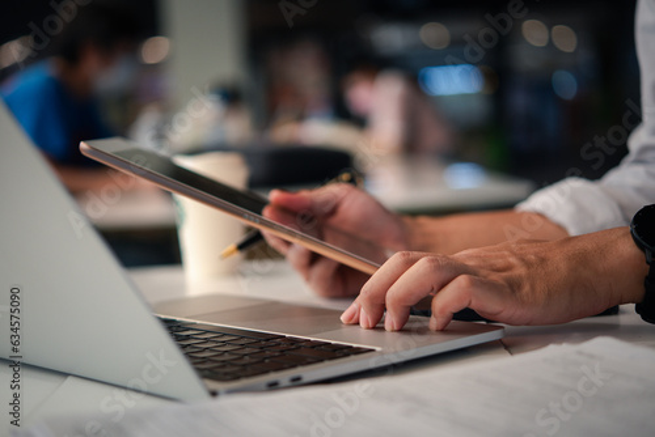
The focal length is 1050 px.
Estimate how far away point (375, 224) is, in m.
0.91
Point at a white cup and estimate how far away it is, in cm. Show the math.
Location: (208, 220)
Edge pixels: (203, 280), (216, 152)
Span in the image = sqrt((216 - 203)^2 + (280 - 152)^2) = 129 px
Actual span: about 12.1 cm
Distance from the camera = focal length * actual span / span in the image = 1050 * 12.1 / 129 = 98.5 cm
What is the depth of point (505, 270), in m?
0.67
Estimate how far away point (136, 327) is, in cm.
55.8
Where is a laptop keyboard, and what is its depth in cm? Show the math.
Location: (249, 349)
Edge pixels: (178, 344), (372, 349)
Span in the image = sqrt((372 - 178)^2 + (349 - 344)^2) = 194 px
Actual span: about 11.4 cm
Distance from the camera = focal length * actual span / span in the image = 1050 * 11.4 / 194 = 61.7 cm
